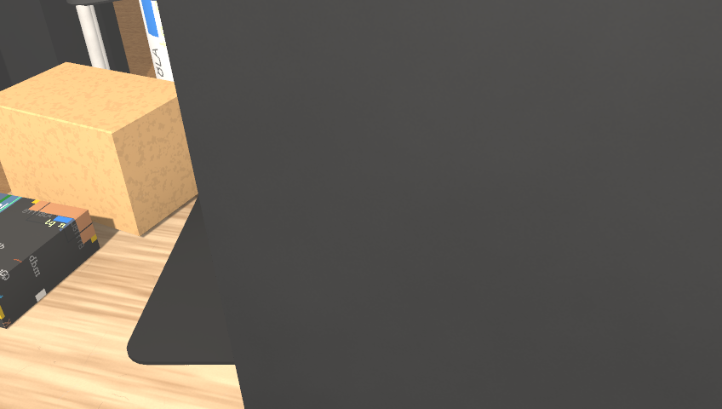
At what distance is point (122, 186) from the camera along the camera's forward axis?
39.7cm

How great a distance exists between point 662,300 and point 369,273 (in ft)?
0.264

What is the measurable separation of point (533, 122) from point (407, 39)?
35 millimetres

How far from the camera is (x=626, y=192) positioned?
0.173m

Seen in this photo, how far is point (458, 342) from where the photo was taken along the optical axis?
0.717ft

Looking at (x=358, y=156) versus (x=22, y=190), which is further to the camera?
(x=22, y=190)

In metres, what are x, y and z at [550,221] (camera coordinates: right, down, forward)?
(0.048, 0.004, 0.185)

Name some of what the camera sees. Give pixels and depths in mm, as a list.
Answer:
- box (97, 145): 389 mm

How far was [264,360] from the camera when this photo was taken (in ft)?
0.846

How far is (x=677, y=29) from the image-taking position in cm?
15.0

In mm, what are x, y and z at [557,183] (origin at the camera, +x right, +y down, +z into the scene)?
(48, -5, 179)

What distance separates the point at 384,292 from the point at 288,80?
2.73 inches

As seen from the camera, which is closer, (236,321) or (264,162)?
(264,162)

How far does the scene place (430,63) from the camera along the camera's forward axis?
175 millimetres

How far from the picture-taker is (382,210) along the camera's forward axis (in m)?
0.204

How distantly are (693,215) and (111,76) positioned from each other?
0.366 metres

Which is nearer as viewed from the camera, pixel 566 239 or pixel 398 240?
pixel 566 239

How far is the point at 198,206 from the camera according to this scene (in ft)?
1.433
